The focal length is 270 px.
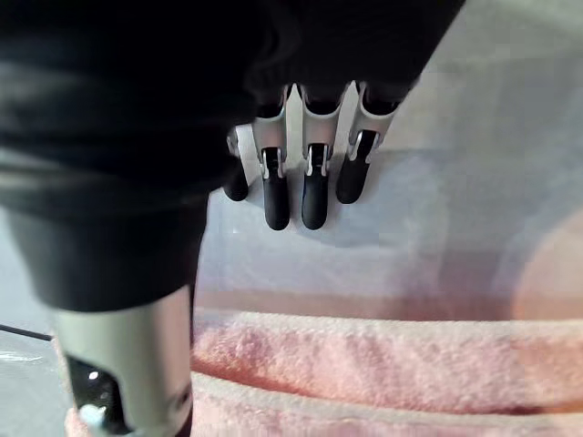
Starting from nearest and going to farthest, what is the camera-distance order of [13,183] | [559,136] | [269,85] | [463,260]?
[13,183] → [269,85] → [559,136] → [463,260]

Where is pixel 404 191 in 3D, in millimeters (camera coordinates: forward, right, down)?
(142, 63, -19)

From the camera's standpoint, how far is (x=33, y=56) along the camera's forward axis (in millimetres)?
36

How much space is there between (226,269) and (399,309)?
0.109m

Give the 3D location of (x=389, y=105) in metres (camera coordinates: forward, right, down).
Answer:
(0.100, 0.038, -0.045)

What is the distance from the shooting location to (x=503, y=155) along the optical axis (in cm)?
12.8

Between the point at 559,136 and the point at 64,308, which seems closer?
the point at 64,308

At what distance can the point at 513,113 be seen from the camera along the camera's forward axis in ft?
0.398

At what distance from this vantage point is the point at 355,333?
0.520 feet

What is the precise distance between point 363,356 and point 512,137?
0.131 meters

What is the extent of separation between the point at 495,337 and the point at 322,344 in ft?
0.290

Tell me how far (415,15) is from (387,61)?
1.2cm

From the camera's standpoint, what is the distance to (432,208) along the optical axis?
143 mm

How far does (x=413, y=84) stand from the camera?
81 millimetres

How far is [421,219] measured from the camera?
14.6cm

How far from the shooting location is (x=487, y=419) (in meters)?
0.133

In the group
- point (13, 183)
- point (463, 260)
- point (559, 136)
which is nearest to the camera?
point (13, 183)

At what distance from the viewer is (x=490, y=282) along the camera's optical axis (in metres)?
0.149

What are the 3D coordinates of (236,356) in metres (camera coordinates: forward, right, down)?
(0.166, -0.028, 0.077)

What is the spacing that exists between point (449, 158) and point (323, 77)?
3.65 inches

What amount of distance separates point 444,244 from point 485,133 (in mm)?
57

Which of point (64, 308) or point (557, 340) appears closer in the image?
point (64, 308)

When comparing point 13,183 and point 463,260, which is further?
point 463,260
